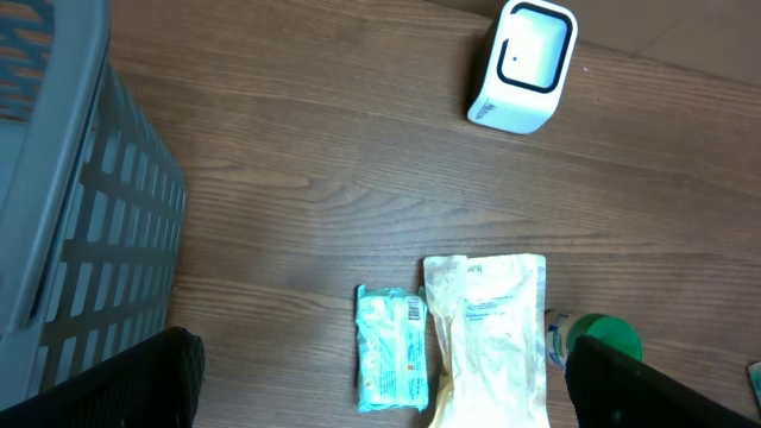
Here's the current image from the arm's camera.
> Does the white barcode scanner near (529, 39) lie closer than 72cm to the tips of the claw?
Yep
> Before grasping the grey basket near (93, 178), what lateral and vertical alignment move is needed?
13.8cm to the left; 0.7cm up
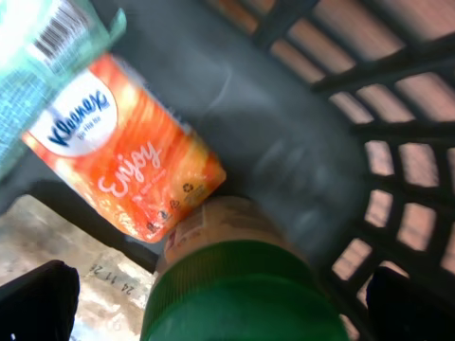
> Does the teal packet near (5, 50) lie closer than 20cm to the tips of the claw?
Yep
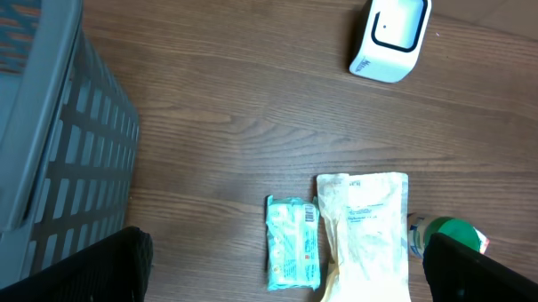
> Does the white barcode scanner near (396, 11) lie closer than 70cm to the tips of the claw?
Yep
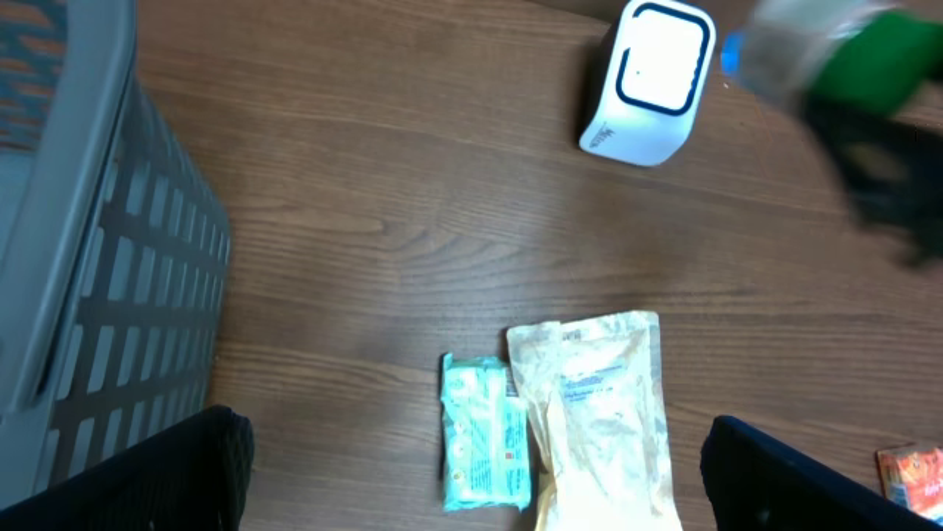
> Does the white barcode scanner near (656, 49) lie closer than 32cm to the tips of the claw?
Nope
